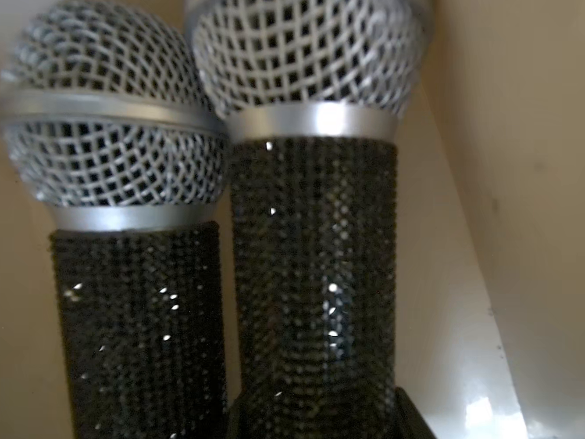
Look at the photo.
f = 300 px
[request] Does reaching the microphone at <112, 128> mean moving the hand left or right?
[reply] Hmm, left.
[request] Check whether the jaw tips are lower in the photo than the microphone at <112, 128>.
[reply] Yes.
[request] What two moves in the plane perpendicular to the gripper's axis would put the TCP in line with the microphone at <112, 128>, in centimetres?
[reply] Move 4.8 cm left and 7.8 cm up.
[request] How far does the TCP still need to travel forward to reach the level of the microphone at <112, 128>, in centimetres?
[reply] Estimated 0.8 cm.
